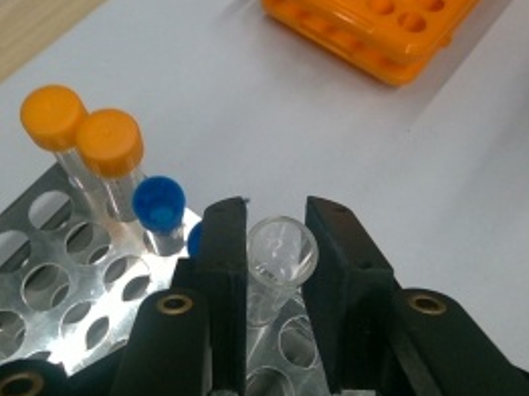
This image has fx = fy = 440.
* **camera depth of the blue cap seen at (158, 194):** 14 centimetres
